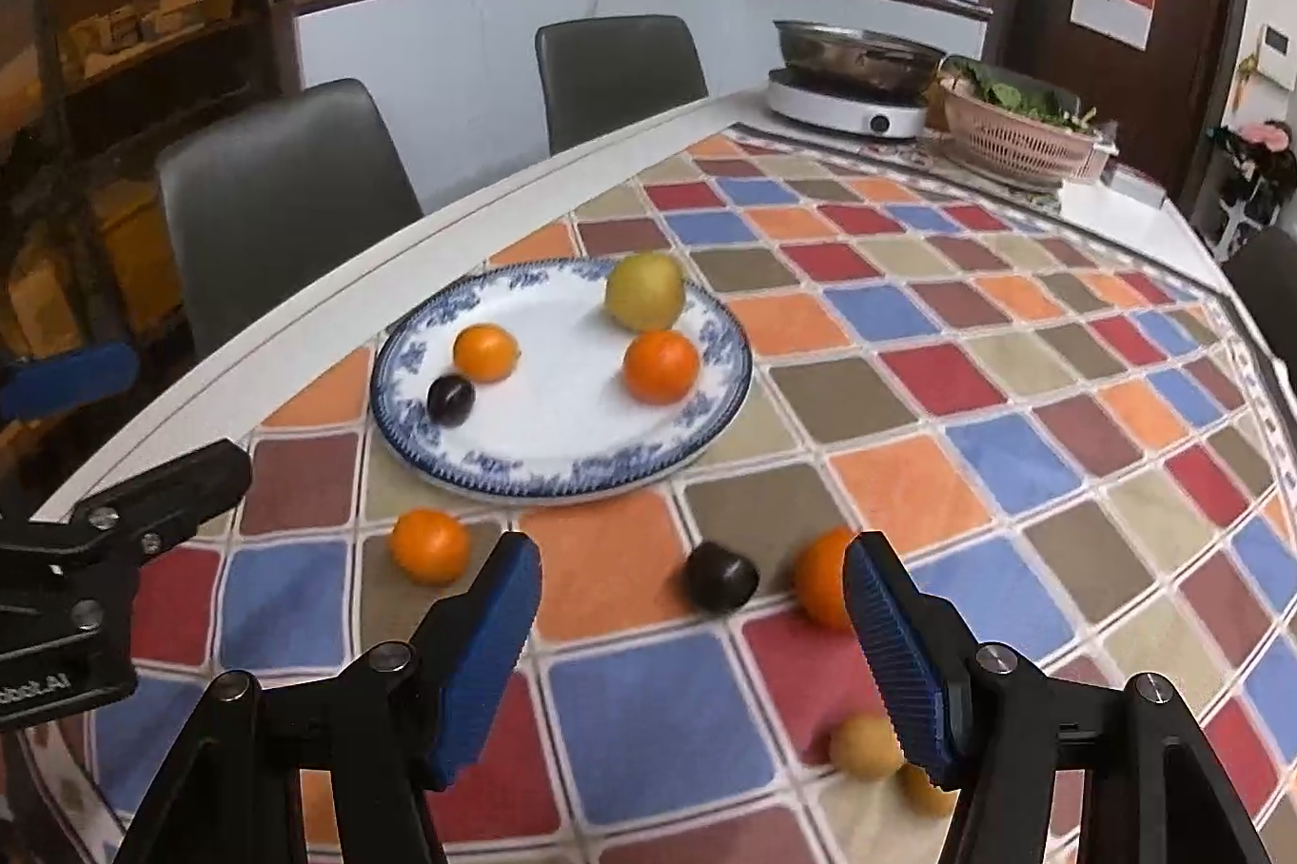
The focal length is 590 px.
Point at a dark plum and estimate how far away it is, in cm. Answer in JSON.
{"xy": [721, 575], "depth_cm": 21.2}
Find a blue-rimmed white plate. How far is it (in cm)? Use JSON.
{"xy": [513, 472], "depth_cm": 25.8}
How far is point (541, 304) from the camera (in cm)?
37.8
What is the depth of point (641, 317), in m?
0.340
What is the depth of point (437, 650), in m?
0.077
